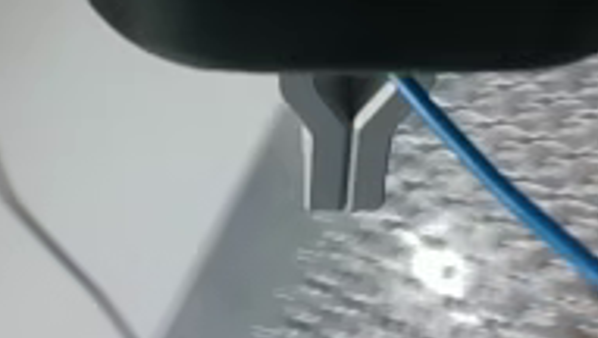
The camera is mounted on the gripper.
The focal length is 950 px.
Question: How far away from the viewer does the surface at (596, 314) sit (feet)? Answer in JSON.
Answer: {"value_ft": 1.2}

Question: What depth would a depth sensor at the camera report for the surface at (189, 145) (feet)? Answer in JSON.
Answer: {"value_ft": 4.3}

Question: How far does the surface at (104, 183) lie from the point of view of this shot (feet)? Answer in JSON.
Answer: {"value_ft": 4.4}

Question: The surface at (220, 283) is how far from the surface at (189, 145) (feet)? Answer in JSON.
Answer: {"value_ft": 2.8}

Question: Need depth of the surface at (111, 98) from the camera. Report lengths in feet. Answer in JSON.
Answer: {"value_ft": 4.5}

